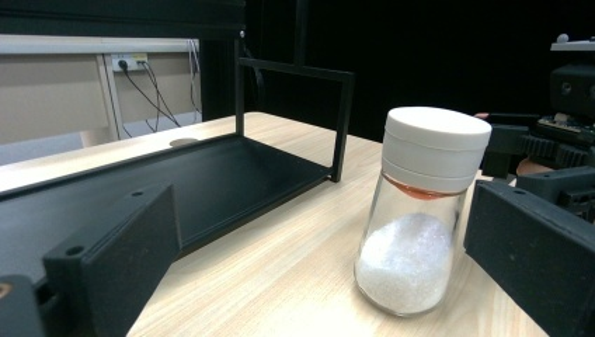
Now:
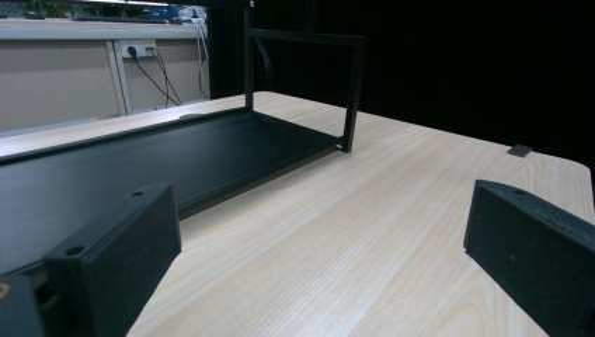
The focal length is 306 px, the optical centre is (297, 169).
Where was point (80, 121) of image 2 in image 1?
[69, 135]
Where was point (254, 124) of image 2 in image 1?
[244, 152]
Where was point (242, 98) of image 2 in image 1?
[232, 121]
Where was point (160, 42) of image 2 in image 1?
[151, 56]
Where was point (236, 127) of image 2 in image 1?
[226, 156]
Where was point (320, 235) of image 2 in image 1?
[308, 278]
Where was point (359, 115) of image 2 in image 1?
[349, 140]
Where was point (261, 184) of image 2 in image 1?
[251, 221]
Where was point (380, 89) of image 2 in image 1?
[370, 105]
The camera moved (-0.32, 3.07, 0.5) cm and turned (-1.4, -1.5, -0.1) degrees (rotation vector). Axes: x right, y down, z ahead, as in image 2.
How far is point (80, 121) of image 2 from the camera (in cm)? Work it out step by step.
Match in image 1: (69, 135)
Lens distortion: small
Corrected for the turn = (69, 135) rotated by (1.4, 1.5, 0.1) degrees = (81, 128)
Parallax in y = 128 − 121 = 7 px, too small to triangulate
Estimated depth ≈ 143.4 cm
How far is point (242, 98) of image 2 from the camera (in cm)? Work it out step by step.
Match in image 1: (232, 121)
Lens distortion: small
Corrected for the turn = (232, 121) rotated by (1.4, 1.5, 0.1) degrees = (240, 113)
Parallax in y = 113 − 98 = 15 px
Pixels from centre = 113 − 169 = -56 px
Depth = (focal length × move down − pixels from centre × move ahead) ÷ parallax = (306 × 3.07 − (-56) × 0.5) ÷ 15 = (939.42 − (-28)) ÷ 15 = 967.42 ÷ 15 = 64.5 cm
